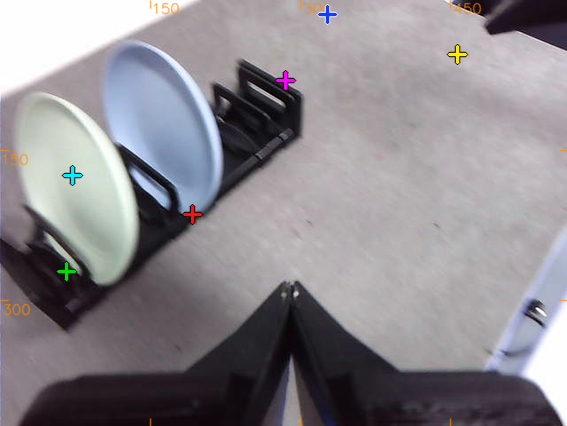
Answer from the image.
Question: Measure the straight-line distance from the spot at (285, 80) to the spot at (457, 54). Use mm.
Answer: 323 mm

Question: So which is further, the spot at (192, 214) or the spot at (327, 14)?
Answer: The spot at (327, 14)

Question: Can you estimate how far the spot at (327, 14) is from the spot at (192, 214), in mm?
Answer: 550 mm

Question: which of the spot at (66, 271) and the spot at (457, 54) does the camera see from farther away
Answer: The spot at (457, 54)

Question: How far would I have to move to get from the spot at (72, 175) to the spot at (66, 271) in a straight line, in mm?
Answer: 108 mm

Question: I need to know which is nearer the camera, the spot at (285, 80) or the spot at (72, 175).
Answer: The spot at (72, 175)

